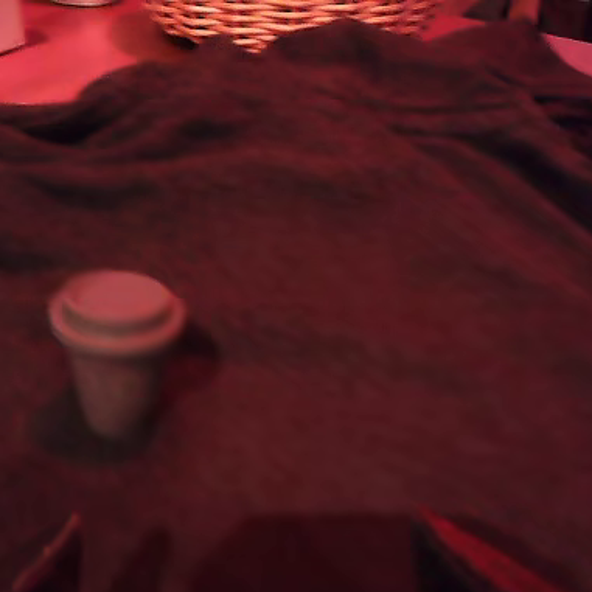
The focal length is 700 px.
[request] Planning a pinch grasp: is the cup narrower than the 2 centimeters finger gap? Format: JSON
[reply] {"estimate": false}
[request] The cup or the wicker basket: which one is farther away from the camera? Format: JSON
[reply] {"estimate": "wicker basket"}
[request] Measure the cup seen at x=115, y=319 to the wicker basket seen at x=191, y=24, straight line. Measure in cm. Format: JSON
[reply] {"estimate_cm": 37}
